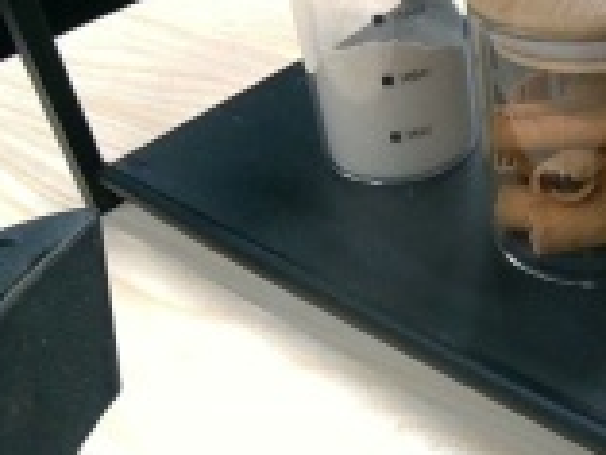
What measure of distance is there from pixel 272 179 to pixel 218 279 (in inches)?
1.77

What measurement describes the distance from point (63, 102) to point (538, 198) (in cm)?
17.3

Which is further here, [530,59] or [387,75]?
[387,75]

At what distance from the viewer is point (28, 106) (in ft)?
1.413

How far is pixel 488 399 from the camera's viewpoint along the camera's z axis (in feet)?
0.731

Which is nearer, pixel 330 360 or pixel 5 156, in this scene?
pixel 330 360

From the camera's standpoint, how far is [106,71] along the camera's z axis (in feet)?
1.475

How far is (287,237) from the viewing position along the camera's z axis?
0.280 m

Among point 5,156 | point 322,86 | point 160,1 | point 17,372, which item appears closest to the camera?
point 17,372

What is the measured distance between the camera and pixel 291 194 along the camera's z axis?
30.0cm

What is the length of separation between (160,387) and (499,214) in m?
0.112

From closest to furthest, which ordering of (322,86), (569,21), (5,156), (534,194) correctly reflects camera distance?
(569,21) → (534,194) → (322,86) → (5,156)

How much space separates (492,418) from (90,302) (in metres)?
0.151

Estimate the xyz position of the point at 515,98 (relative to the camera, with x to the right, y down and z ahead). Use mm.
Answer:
(55, -34, 212)

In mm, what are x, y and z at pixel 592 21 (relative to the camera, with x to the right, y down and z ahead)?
(68, -48, 187)

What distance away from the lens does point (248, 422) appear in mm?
234

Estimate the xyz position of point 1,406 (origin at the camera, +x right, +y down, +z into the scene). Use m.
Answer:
(-0.025, 0.015, 0.075)

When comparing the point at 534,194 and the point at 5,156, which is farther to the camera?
the point at 5,156

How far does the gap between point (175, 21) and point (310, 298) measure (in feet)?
0.927

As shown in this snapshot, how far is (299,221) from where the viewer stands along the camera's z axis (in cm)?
28.6

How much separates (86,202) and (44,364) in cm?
26.3

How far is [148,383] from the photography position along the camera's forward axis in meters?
0.254

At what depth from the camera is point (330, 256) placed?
0.267 metres
